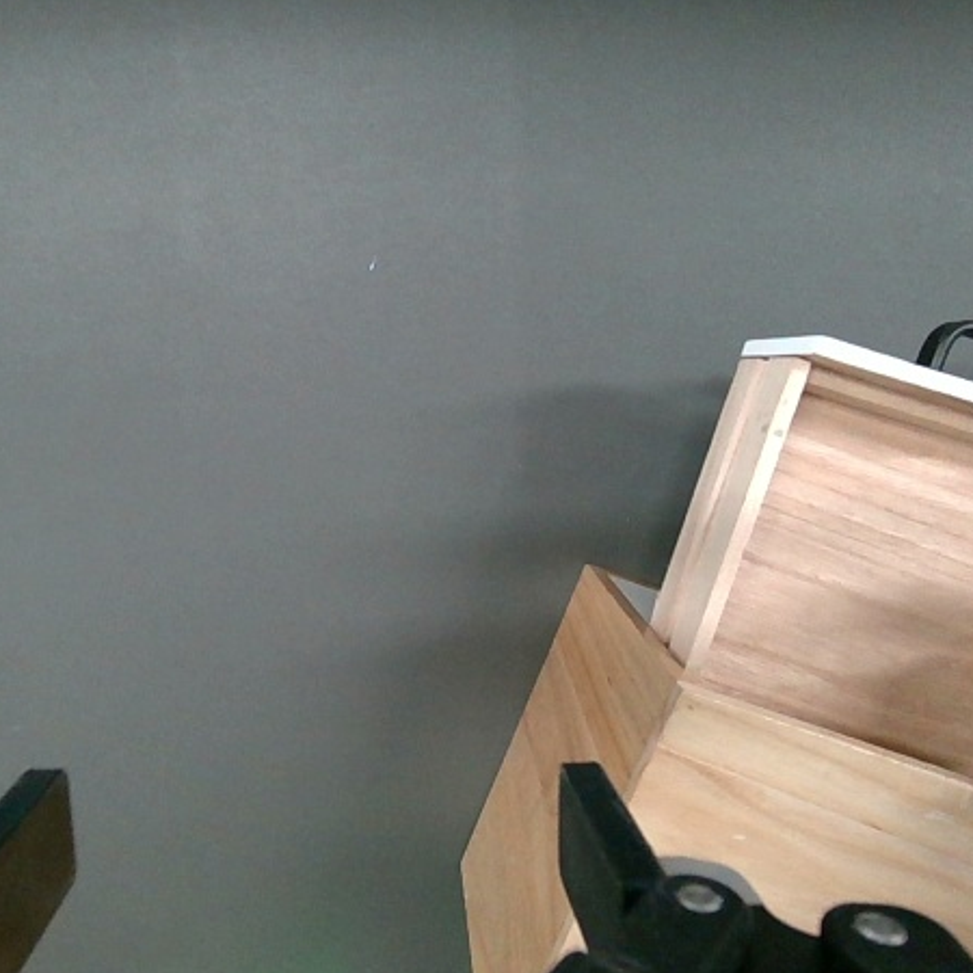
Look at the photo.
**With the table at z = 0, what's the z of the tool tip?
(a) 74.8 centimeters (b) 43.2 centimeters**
b

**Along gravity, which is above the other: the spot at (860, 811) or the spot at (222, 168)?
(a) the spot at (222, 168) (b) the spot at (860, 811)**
b

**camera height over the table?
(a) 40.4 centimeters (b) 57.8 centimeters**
b

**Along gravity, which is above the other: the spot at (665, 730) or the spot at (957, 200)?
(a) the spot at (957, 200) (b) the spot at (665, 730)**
b

